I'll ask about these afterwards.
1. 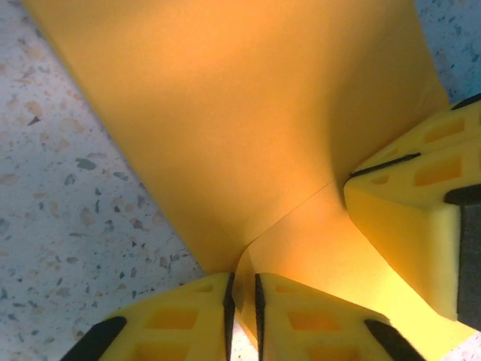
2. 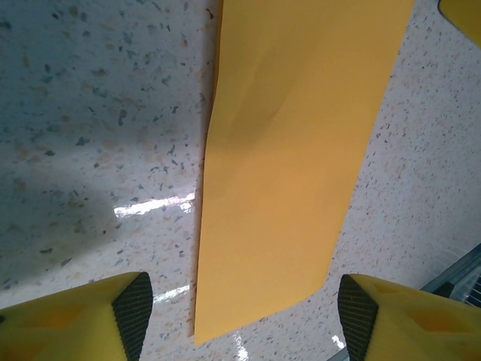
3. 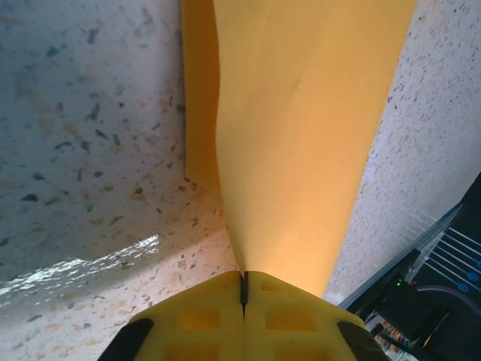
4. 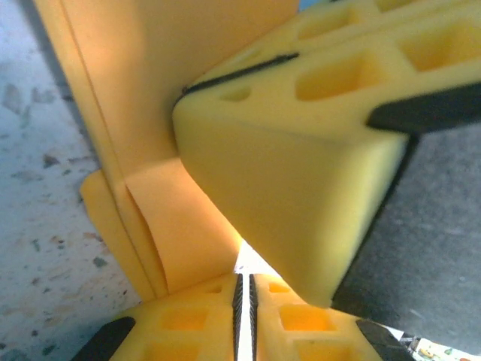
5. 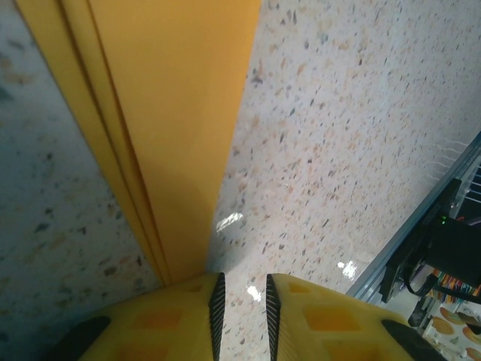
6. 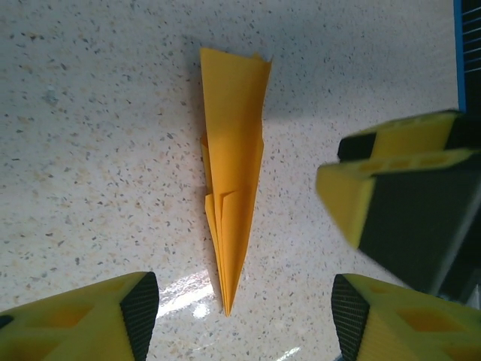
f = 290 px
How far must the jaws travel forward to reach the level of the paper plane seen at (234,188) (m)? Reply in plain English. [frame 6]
Along the tool axis, the paper plane seen at (234,188) sits beyond the tool tip by 0.133 metres.
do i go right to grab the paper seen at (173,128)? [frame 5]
No
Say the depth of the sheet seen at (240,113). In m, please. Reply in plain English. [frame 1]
In camera coordinates, the sheet seen at (240,113) has a depth of 0.085 metres.
